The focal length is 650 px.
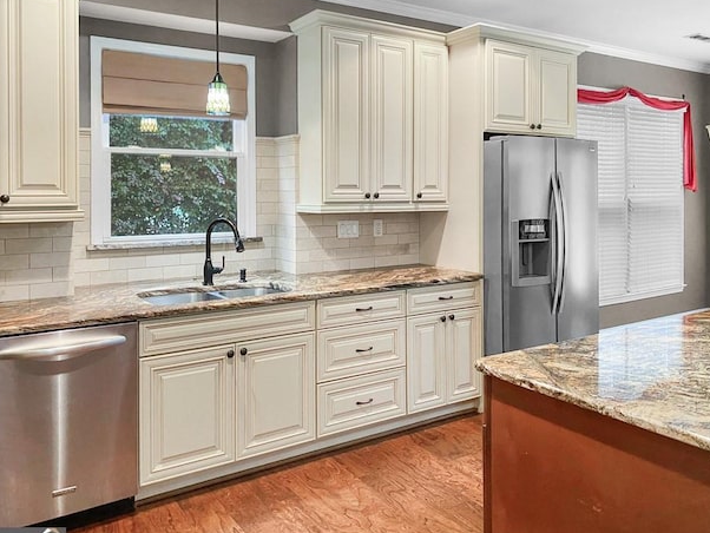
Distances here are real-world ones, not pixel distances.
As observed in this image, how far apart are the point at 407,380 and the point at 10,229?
7.16 ft

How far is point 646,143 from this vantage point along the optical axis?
5922 mm

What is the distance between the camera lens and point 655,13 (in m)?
4.60

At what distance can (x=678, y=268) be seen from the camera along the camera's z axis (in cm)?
627

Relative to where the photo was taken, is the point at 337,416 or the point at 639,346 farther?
the point at 337,416

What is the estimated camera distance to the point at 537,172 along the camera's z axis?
3954 millimetres

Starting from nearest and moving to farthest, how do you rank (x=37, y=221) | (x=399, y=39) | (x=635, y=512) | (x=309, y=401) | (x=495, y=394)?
1. (x=635, y=512)
2. (x=495, y=394)
3. (x=37, y=221)
4. (x=309, y=401)
5. (x=399, y=39)

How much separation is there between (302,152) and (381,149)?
1.56 ft

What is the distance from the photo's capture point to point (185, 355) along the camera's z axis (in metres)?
2.88

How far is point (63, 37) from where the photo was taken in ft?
9.27

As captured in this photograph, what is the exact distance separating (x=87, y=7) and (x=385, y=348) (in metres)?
2.36

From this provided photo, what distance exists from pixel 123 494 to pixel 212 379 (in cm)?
61

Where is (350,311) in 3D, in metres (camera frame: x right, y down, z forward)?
(-0.02, 0.24, 3.43)

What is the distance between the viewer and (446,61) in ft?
13.6

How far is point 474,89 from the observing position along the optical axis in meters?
3.98

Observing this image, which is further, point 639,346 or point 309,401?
point 309,401

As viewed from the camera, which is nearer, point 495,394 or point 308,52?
point 495,394

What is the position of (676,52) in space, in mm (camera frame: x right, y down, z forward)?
(2869, -1910, 5768)

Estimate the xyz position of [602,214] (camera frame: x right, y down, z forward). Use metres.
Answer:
(2.15, -0.46, 5.62)

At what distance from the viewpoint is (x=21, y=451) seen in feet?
8.16

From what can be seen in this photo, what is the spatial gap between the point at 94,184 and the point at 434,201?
202 centimetres

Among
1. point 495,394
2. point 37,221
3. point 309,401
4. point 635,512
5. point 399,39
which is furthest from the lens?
point 399,39

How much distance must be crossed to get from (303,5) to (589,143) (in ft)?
6.62
